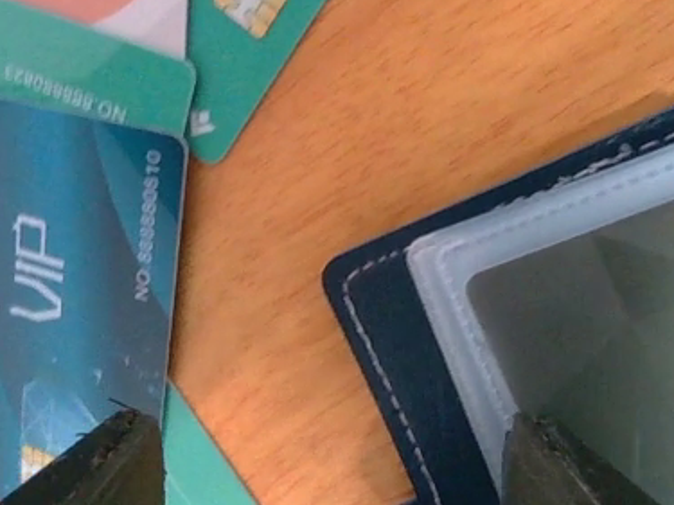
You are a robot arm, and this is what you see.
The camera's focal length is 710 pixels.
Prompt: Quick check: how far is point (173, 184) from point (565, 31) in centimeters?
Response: 6.7

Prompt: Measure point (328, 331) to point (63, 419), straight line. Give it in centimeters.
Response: 6.0

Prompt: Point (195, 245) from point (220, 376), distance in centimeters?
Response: 2.4

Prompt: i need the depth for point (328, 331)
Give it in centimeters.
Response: 11.8

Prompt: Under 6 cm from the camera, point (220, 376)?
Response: No

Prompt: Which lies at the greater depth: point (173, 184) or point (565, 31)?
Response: point (173, 184)

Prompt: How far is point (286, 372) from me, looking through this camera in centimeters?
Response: 12.2

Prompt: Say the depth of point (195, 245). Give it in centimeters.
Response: 12.3

